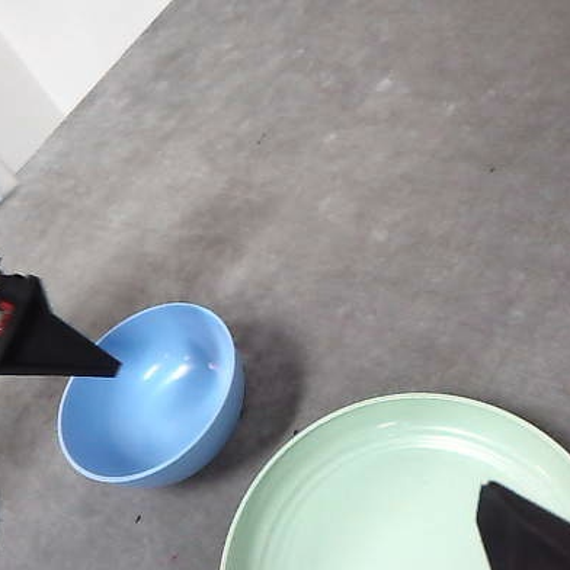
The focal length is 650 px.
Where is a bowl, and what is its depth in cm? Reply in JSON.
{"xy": [143, 428], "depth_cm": 46.2}
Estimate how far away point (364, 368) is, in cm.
42.4
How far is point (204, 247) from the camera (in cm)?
56.5
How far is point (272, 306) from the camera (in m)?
0.491
